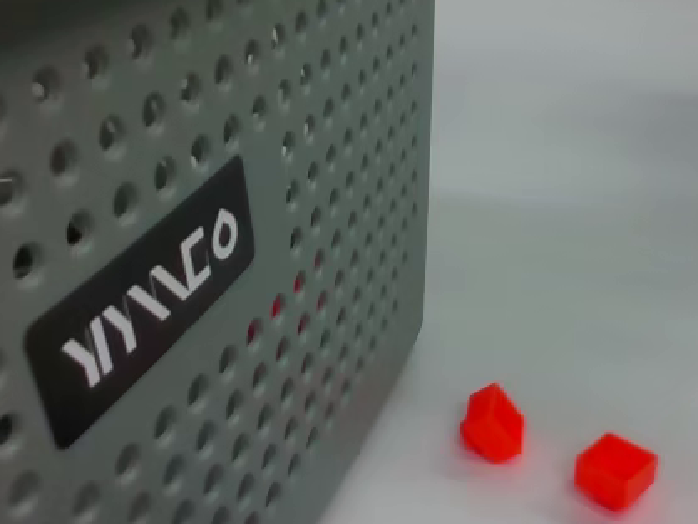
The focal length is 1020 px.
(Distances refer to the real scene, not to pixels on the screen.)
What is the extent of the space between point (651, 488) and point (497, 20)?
1.489 ft

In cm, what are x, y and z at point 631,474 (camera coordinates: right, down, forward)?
(7.3, 5.5, 25.7)

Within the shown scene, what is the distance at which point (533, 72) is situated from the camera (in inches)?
22.60

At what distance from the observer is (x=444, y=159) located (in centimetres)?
47.0

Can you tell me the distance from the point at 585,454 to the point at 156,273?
14.7 centimetres

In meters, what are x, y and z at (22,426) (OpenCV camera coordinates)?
(-0.044, 0.022, 0.140)

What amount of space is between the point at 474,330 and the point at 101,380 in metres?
0.204

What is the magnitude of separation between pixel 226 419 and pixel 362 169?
0.253 feet

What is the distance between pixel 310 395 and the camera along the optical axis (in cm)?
23.0

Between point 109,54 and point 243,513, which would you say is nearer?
point 109,54

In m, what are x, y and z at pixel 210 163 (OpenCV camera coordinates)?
(-0.023, -0.016, 0.172)

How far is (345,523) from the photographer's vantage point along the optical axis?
26.3 cm

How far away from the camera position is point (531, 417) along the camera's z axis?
0.980 ft

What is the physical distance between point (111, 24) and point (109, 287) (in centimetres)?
3.7

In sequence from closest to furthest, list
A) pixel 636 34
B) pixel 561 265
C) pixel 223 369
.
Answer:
pixel 223 369
pixel 561 265
pixel 636 34

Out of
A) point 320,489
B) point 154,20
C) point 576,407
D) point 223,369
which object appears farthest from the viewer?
point 576,407

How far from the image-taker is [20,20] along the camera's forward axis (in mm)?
126

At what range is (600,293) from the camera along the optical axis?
1.183 ft

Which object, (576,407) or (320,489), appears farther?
(576,407)

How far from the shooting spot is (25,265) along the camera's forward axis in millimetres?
137

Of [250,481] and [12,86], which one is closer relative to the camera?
[12,86]

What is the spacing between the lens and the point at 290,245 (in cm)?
21.0

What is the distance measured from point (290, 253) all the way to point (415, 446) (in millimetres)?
103
